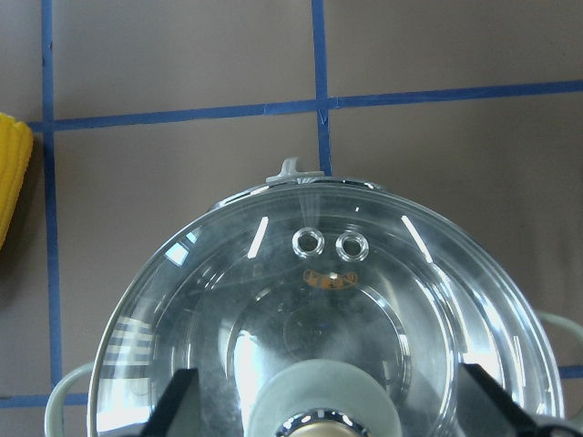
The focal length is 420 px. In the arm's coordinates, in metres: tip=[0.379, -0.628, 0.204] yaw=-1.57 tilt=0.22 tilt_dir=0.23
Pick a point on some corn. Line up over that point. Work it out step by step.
Corn: pixel (15, 132)
Spot straight below the gripper: (324, 361)
Gap right in the image ≈ -0.244 m
Gap up in the image ≈ 0.153 m
Image right, in the arm's axes = (cos(yaw), sin(yaw)) = (cos(-1.57), sin(-1.57)) = (0.001, -1.000)
Image up, in the arm's axes = (-sin(yaw), cos(yaw)) = (1.000, 0.001)
Move = gap right * image right + gap up * image up = -0.244 * (0.001, -1.000) + 0.153 * (1.000, 0.001) = (0.153, 0.244) m
Target = tip + move = (0.379, -0.628) + (0.153, 0.244) = (0.532, -0.384) m
Distance to move = sqrt(0.153^2 + 0.244^2) = 0.288 m
Lined up before moving (within 0.02 m)? 0.288 >= 0.02, so no
